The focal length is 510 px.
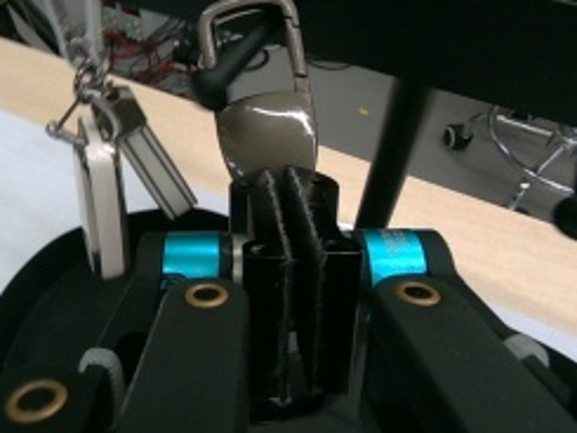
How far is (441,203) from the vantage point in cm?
34.2

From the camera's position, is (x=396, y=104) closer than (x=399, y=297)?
No

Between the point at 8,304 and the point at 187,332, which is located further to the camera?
the point at 8,304

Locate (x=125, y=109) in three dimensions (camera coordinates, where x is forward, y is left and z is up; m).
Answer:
(0.169, 0.056, 0.037)

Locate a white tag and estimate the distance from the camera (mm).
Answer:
(102, 196), 176 mm

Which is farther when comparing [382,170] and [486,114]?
[486,114]

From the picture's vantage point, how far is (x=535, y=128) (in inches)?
45.77

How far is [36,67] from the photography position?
0.40m

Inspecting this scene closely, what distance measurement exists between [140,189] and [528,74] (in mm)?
244

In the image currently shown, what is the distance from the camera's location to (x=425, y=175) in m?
1.17

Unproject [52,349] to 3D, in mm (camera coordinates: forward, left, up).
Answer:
(245, 117, -67)

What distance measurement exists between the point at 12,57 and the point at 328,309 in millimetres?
430

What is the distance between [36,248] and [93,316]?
60 mm

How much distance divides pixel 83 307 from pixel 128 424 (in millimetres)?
232

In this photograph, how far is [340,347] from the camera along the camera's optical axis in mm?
85

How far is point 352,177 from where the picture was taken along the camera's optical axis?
0.35 m

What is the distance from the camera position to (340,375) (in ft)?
0.28

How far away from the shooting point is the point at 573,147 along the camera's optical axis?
1.07 metres
